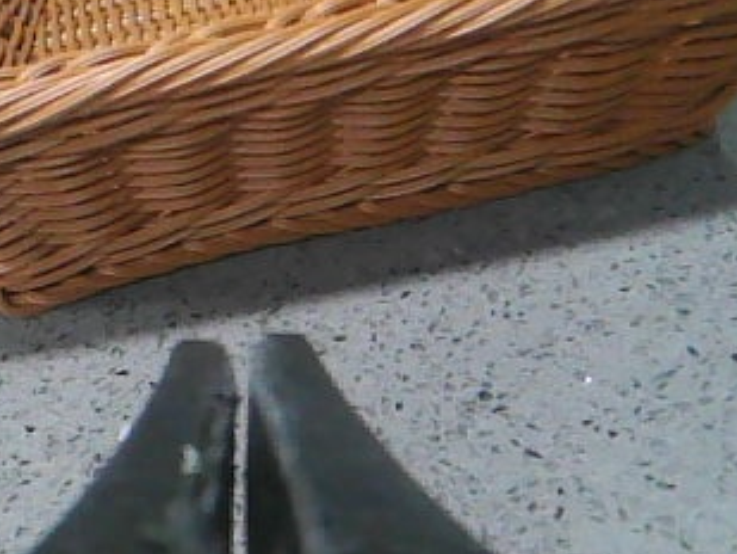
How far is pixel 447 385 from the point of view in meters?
0.229

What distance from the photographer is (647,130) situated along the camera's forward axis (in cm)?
26.6

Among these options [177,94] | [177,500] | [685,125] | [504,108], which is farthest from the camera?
[685,125]

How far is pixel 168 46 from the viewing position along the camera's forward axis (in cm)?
20.9

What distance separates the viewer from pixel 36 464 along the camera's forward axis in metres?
0.228

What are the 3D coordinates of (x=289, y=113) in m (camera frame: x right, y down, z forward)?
(-0.015, -0.032, 0.229)

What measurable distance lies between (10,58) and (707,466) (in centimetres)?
25.2

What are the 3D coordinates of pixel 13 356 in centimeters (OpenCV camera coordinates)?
(-7.8, 1.8, 25.7)

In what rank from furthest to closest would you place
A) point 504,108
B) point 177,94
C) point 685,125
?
point 685,125, point 504,108, point 177,94

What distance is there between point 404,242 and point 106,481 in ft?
0.624

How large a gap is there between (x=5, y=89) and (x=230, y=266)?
0.081 m

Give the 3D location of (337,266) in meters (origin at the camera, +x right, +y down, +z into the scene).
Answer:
(-0.007, -0.002, 0.267)

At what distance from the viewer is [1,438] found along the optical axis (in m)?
0.236

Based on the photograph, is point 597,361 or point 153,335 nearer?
point 597,361

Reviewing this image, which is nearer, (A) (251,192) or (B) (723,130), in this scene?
(A) (251,192)

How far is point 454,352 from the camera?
0.237 meters

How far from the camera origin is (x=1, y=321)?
26.9cm

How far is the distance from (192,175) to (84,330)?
0.046 metres

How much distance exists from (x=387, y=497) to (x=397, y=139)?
0.169m

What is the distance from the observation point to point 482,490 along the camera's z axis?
0.207m

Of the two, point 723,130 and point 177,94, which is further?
point 723,130

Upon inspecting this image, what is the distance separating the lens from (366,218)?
27.0 centimetres
